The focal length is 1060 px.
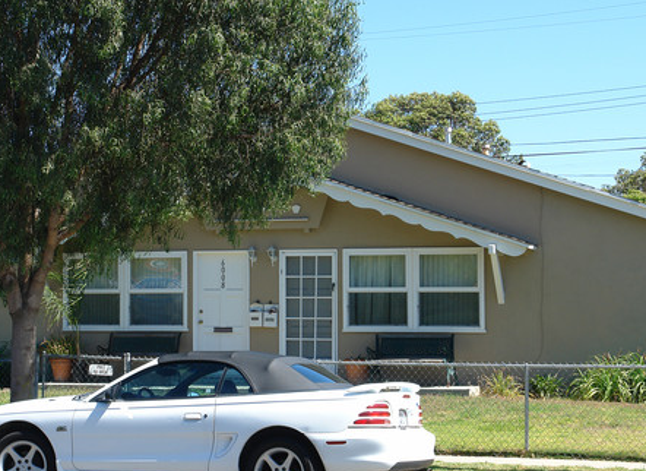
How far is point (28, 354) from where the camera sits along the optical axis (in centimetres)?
1299

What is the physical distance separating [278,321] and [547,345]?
5001 mm

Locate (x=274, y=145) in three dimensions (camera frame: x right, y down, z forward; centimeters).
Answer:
(-57, -105, 1244)

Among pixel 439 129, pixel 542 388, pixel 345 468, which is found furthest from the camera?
pixel 439 129

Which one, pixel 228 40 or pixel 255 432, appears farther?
pixel 228 40

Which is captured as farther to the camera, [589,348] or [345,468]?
[589,348]

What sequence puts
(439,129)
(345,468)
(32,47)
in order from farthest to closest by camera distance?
(439,129), (32,47), (345,468)

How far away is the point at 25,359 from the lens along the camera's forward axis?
1298 cm

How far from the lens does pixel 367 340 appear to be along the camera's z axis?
64.6ft

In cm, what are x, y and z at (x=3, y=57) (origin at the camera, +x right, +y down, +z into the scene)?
(-334, -186, 1117)

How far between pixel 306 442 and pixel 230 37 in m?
4.77

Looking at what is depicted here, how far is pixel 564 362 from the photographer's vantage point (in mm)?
18780

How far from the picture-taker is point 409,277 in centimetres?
1953

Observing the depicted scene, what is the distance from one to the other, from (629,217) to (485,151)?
6357 mm

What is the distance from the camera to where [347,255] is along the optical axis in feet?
65.1

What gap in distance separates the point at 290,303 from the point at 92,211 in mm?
8188

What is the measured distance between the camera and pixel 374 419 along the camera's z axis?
31.4ft

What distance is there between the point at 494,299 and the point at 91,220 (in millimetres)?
8920

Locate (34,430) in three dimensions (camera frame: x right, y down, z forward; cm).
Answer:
(-284, 192, 1045)

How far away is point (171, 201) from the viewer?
40.6ft

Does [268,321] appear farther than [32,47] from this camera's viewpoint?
Yes

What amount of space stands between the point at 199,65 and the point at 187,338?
987 cm

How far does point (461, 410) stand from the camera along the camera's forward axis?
636 inches
